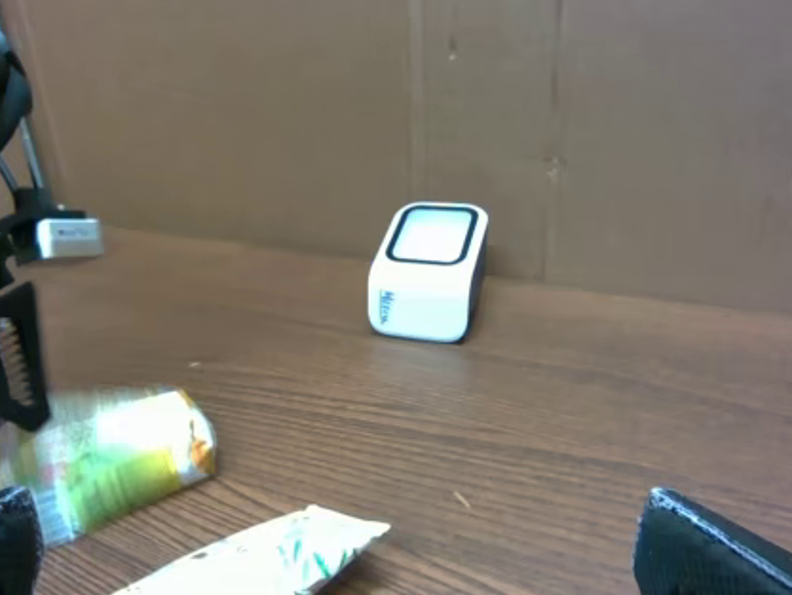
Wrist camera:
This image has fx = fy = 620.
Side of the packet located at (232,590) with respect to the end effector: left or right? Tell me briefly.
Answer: Hmm, left.
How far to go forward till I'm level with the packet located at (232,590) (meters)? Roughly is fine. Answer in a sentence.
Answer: It's 0.12 m.
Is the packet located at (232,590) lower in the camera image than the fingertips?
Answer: Yes.
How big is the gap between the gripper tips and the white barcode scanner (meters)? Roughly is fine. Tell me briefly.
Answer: Estimated at 0.44 m.
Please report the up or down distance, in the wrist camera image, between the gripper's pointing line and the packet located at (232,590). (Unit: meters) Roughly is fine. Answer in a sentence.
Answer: The packet located at (232,590) is 0.16 m down.
